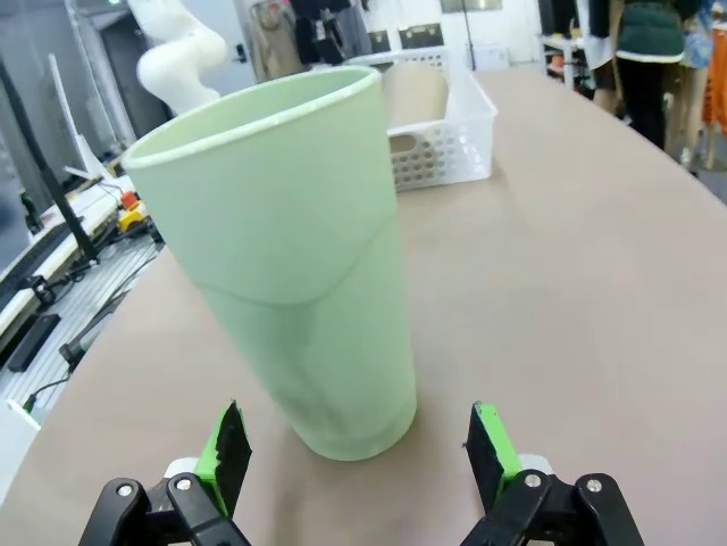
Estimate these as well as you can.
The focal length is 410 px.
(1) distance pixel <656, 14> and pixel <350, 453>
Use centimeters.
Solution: 192.4 centimeters
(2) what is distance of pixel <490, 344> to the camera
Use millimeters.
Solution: 227 millimeters
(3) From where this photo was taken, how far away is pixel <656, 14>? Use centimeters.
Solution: 110.2 centimeters
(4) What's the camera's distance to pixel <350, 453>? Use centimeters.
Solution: 18.2 centimeters
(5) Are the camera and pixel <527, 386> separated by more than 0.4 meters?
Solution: No
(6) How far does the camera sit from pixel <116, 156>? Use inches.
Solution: 107.5 inches
